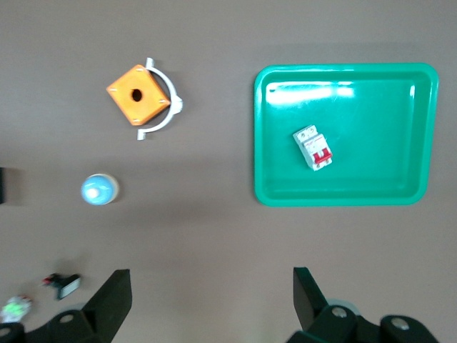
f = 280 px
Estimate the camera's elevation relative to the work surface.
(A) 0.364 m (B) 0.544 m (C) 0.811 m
B
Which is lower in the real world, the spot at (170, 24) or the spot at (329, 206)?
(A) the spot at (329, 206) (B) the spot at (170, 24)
B
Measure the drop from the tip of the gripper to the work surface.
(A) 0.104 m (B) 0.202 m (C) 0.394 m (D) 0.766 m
C
